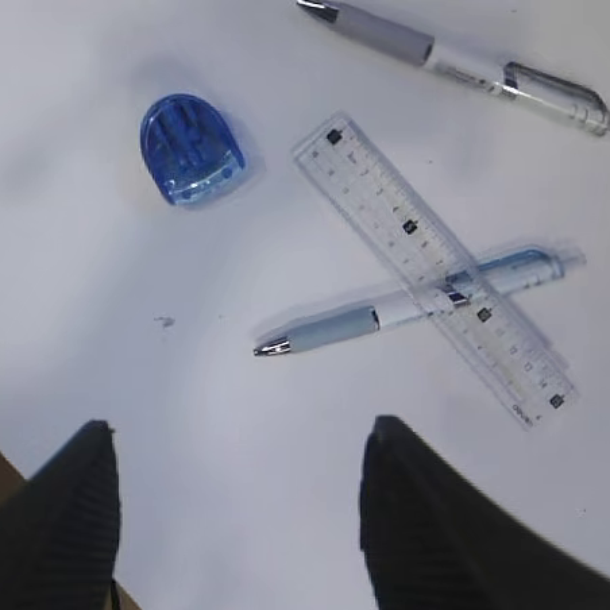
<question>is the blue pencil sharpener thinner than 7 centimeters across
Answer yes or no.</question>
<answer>Yes</answer>
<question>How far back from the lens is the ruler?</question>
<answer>28.0 centimeters</answer>
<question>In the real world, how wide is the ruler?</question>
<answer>3.0 centimeters</answer>
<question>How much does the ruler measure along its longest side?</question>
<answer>16.8 centimeters</answer>
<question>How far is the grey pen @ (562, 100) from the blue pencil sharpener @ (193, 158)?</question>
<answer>15.2 centimeters</answer>
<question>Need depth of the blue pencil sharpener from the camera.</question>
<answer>26.0 centimeters</answer>
